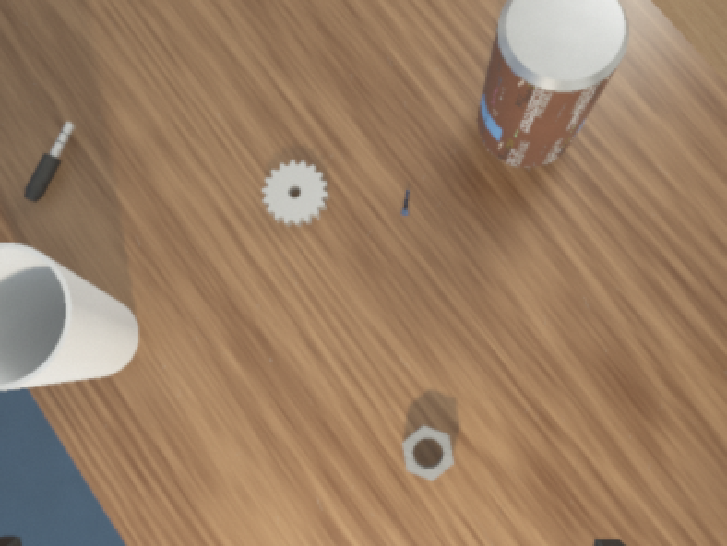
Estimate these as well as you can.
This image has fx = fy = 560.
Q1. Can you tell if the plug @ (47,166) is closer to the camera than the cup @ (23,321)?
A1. no

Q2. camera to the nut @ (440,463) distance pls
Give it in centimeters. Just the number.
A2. 36.2

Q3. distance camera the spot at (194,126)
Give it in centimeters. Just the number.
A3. 45.5

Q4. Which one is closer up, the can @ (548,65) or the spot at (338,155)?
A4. can @ (548,65)

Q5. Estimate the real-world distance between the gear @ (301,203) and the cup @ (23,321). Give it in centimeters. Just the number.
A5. 20.7

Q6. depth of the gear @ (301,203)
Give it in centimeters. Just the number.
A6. 42.4

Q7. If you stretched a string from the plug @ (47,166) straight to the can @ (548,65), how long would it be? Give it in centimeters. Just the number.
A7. 36.8

